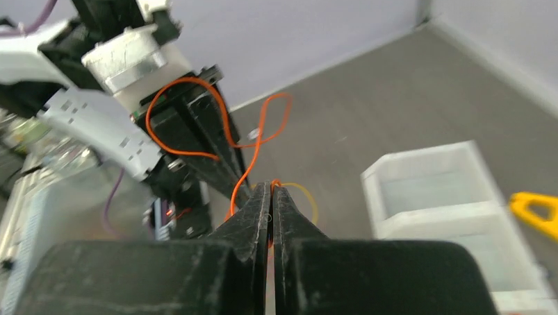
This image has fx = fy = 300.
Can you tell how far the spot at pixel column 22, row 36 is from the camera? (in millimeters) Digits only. 356
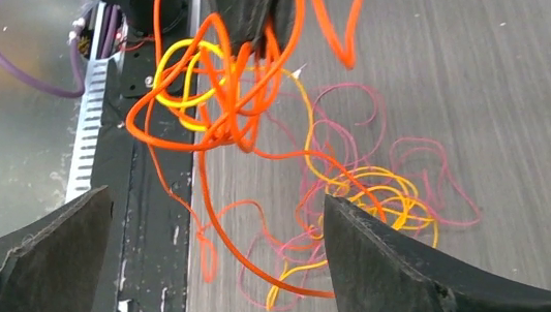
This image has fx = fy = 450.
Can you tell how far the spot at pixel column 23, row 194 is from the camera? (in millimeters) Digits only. 424
